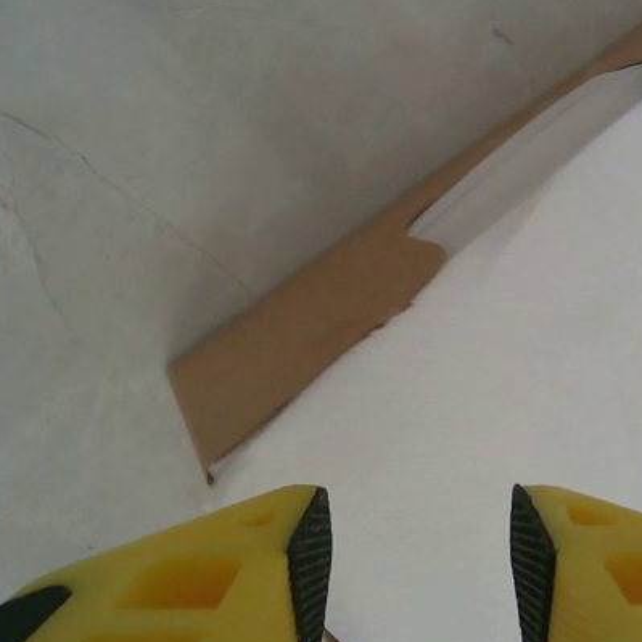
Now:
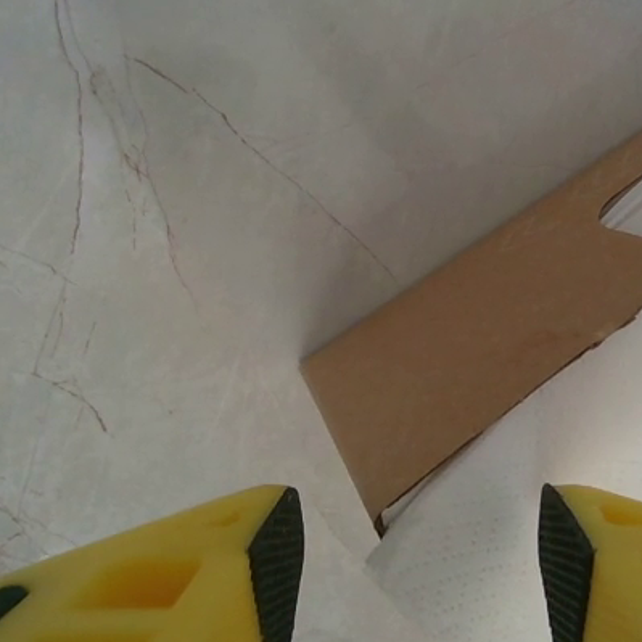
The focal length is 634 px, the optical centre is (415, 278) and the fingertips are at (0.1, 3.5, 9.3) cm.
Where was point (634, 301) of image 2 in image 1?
[410, 291]
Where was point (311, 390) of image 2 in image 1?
[174, 389]
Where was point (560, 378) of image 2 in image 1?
[354, 354]
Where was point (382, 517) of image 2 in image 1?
[210, 471]
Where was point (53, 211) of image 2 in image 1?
out of view
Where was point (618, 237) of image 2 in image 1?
[411, 242]
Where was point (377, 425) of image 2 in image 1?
[217, 405]
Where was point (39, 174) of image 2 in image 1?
out of view
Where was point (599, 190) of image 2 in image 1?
[412, 207]
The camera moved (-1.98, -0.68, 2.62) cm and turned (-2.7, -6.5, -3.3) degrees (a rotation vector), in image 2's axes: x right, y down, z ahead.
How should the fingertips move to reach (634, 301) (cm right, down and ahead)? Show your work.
Match in image 1: (410, 291)
Lens distortion: small
With the camera's turn undone = (410, 291) rotated by (2.7, 6.5, 3.3) degrees = (482, 263)
Parallax in x = 482 - 634 = -152 px
Pixels from centre = 482 - 415 = 67 px
Depth = (focal length · move right - pixels from centre · move ahead) / parallax = (634 · (-1.98) - 67 · 2.62) / (-152) = (-1255.32 - 175.54) / (-152) = -1430.86 / (-152) = 9.4 cm
Right of the camera = (x - centre x) · depth / focal length = (634 - 415) · 9.4 / 634 = 3.2 cm
Down from the camera = (y - centre y) · depth / focal length = (301 - 278) · 9.4 / 634 = 0.3 cm
Offset = (right, down, depth) - fingertips = (3.2, 0.3, 9.4) - (0.1, 3.5, 9.3) = (3.1, -3.2, 0.1) cm
Between the fingers? no
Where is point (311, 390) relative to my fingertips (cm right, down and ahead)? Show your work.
Match in image 1: (174, 389)
Lens distortion: small
With the camera's turn undone = (174, 389) rotated by (2.7, 6.5, 3.3) degrees = (250, 344)
Parallax in x = 250 - 311 = -61 px
Pixels from centre = 250 - 415 = -165 px
Depth = (focal length · move right - pixels from centre · move ahead) / parallax = (634 · (-1.98) - (-165) · 2.62) / (-61) = (-1255.32 - (-432.3)) / (-61) = -823.02 / (-61) = 13.5 cm
Right of the camera = (x - centre x) · depth / focal length = (311 - 415) · 13.5 / 634 = -2.2 cm
Down from the camera = (y - centre y) · depth / focal length = (390 - 278) · 13.5 / 634 = 2.4 cm
Offset = (right, down, depth) - fingertips = (-2.2, 2.4, 13.5) - (0.1, 3.5, 9.3) = (-2.3, -1.1, 4.2) cm
Between the fingers? no
